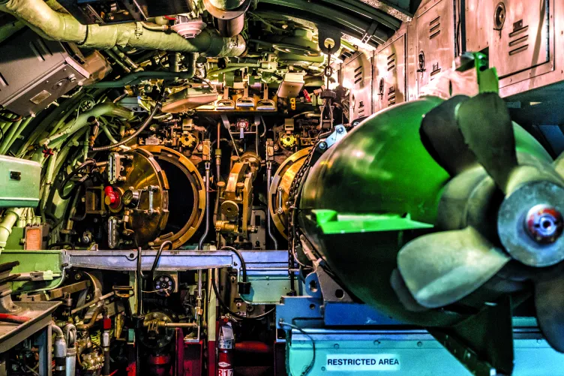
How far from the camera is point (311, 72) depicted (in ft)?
24.4

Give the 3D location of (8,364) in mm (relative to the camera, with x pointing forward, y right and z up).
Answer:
(3941, -2302, -1484)

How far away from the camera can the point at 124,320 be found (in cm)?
687

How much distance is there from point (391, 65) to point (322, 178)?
2.87 meters

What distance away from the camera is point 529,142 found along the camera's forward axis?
1547 mm

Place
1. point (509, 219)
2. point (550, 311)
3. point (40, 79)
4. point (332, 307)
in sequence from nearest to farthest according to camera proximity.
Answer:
1. point (509, 219)
2. point (550, 311)
3. point (332, 307)
4. point (40, 79)

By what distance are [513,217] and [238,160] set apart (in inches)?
257

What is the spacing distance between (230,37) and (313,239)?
3.63 m

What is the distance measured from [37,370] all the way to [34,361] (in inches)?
9.0

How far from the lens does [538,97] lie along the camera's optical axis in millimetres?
2725

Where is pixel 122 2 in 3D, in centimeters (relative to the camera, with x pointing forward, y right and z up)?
(353, -120, 140)

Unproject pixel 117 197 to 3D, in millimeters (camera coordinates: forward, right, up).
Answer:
(6680, -2350, -139)

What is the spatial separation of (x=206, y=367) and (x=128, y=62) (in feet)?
13.6

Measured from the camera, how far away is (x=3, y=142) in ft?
15.5

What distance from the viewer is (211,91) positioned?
23.0 feet

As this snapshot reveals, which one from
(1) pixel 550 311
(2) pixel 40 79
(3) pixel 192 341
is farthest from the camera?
(3) pixel 192 341

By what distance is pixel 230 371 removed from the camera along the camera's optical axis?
6098 mm

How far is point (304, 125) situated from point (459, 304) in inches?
251

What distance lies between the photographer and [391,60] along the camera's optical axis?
15.0ft

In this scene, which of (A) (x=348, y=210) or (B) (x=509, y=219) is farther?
(A) (x=348, y=210)

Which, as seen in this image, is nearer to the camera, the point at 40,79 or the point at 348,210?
the point at 348,210

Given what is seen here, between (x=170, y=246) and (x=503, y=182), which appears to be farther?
(x=170, y=246)

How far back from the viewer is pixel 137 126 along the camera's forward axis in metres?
7.75
